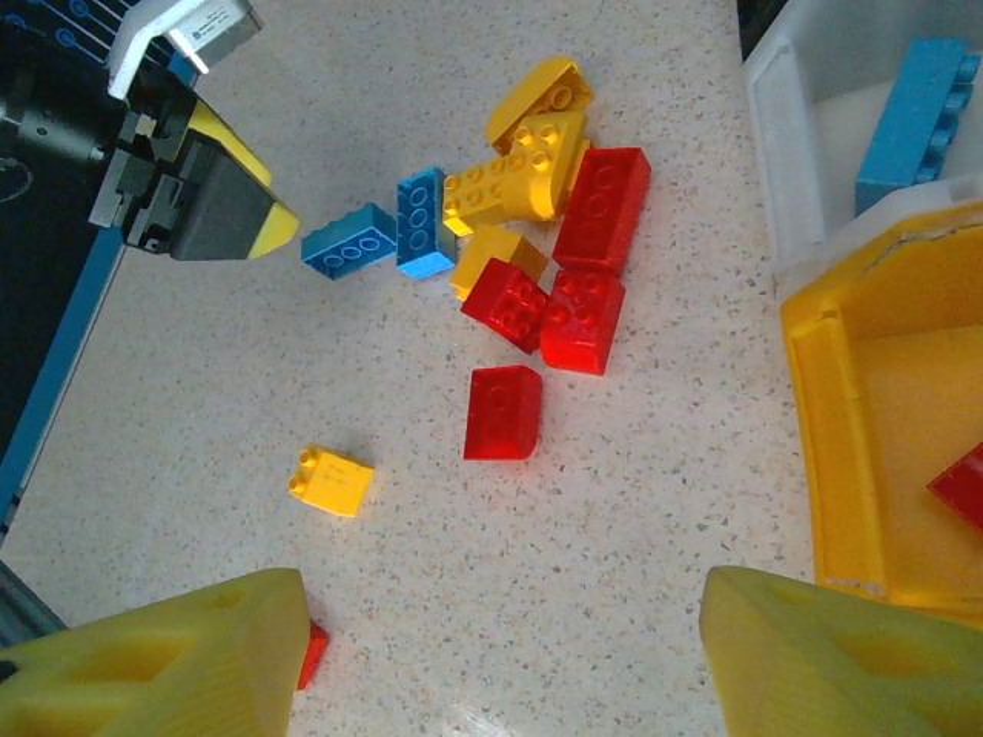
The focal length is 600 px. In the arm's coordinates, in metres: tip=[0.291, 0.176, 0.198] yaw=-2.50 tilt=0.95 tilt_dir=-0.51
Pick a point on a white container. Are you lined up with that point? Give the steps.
White container: at (824, 65)
Going straight down, the gripper lands at: (730, 604)
Offset right in the image ~ 0.077 m
Offset up in the image ~ 0.217 m
Image right, in the arm's axes = (cos(yaw), sin(yaw)) = (cos(-2.50), sin(-2.50)) = (-0.801, -0.598)
Image up, in the arm's axes = (-sin(yaw), cos(yaw)) = (0.598, -0.801)
Move = offset right * image right + offset up * image up = 0.077 * (-0.801, -0.598) + 0.217 * (0.598, -0.801) = (0.068, -0.220) m
New position = tip + move = (0.291, 0.176) + (0.068, -0.220) = (0.359, -0.044) m
Distance to move = sqrt(0.068**2 + (-0.220)**2) = 0.230 m
Lined up (within 0.02 m)? 0.230 >= 0.02, so no
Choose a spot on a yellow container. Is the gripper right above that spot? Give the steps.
Yellow container: at (882, 333)
Going straight down, the gripper lands at: (730, 604)
Offset right in the image ~ 0.074 m
Offset up in the image ~ 0.099 m
Image right, in the arm's axes = (cos(yaw), sin(yaw)) = (cos(-2.50), sin(-2.50)) = (-0.801, -0.598)
Image up, in the arm's axes = (-sin(yaw), cos(yaw)) = (0.598, -0.801)
Move = offset right * image right + offset up * image up = 0.074 * (-0.801, -0.598) + 0.099 * (0.598, -0.801) = (0.000, -0.124) m
New position = tip + move = (0.291, 0.176) + (0.000, -0.124) = (0.291, 0.052) m
Distance to move = sqrt(0.000**2 + (-0.124)**2) = 0.124 m
Lined up (within 0.02 m)? 0.124 >= 0.02, so no
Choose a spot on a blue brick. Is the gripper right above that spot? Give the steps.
Blue brick: at (933, 85)
Going straight down, the gripper lands at: (730, 604)
Offset right in the image ~ 0.108 m
Offset up in the image ~ 0.184 m
Image right, in the arm's axes = (cos(yaw), sin(yaw)) = (cos(-2.50), sin(-2.50)) = (-0.801, -0.598)
Image up, in the arm's axes = (-sin(yaw), cos(yaw)) = (0.598, -0.801)
Move = offset right * image right + offset up * image up = 0.108 * (-0.801, -0.598) + 0.184 * (0.598, -0.801) = (0.024, -0.212) m
New position = tip + move = (0.291, 0.176) + (0.024, -0.212) = (0.315, -0.036) m
Distance to move = sqrt(0.024**2 + (-0.212)**2) = 0.213 m
Lined up (within 0.02 m)? 0.213 >= 0.02, so no
